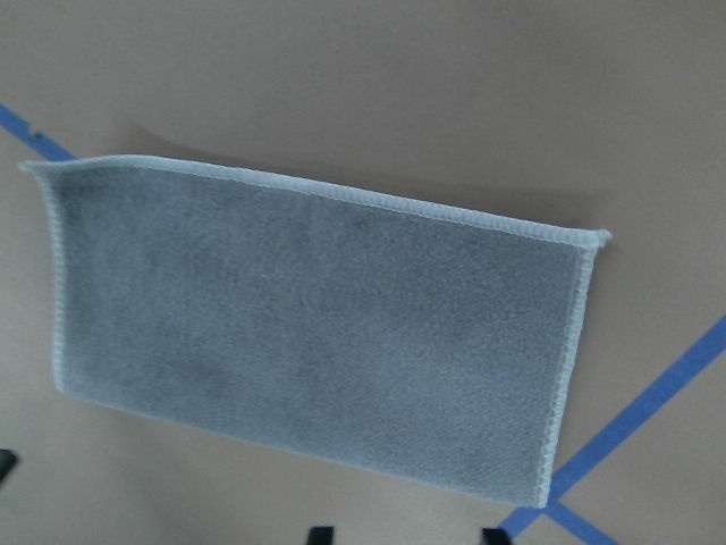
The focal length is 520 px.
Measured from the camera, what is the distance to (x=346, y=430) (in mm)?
245

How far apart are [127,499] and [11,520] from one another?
0.324 ft

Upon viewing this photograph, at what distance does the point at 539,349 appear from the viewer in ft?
0.707

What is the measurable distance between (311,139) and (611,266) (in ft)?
0.434

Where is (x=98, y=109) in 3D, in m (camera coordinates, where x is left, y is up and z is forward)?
(0.119, 0.072, 0.235)

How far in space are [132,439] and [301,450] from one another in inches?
4.23

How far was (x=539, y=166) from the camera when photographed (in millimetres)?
203

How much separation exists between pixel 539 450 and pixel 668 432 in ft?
0.177

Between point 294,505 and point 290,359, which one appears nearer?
point 290,359

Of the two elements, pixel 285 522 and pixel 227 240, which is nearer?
pixel 227 240

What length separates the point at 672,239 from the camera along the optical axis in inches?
7.87

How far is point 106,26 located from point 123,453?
224mm

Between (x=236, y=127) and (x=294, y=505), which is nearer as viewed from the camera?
(x=236, y=127)

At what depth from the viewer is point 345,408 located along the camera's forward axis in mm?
242

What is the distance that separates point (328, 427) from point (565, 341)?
11.4cm

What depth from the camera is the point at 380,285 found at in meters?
0.222

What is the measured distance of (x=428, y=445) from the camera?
238 millimetres

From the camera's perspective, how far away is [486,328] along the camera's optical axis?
0.713 ft

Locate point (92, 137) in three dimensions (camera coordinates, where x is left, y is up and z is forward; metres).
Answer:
(0.124, 0.061, 0.240)

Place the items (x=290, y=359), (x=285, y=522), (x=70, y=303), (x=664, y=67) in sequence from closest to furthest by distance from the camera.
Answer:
(x=664, y=67), (x=290, y=359), (x=70, y=303), (x=285, y=522)

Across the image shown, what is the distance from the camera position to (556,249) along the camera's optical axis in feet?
0.666

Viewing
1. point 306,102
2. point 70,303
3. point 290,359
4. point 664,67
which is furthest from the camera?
point 70,303

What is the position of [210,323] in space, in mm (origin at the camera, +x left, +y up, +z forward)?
(71, -24, 243)
